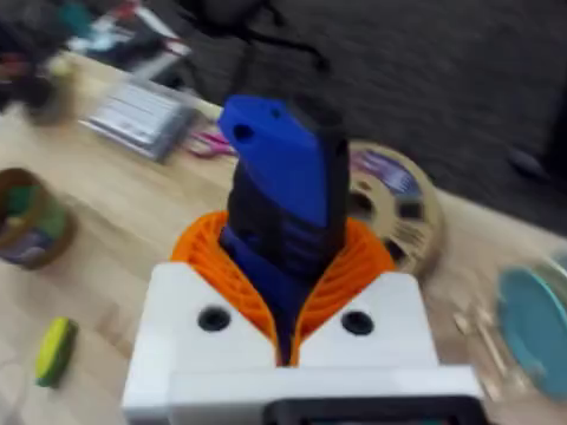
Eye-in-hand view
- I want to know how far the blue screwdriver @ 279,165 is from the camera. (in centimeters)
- 16.4 centimeters
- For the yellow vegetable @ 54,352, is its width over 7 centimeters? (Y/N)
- N
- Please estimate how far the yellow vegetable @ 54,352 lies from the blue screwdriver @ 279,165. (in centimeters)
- 55.1 centimeters
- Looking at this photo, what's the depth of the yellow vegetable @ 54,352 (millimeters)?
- 579 millimeters
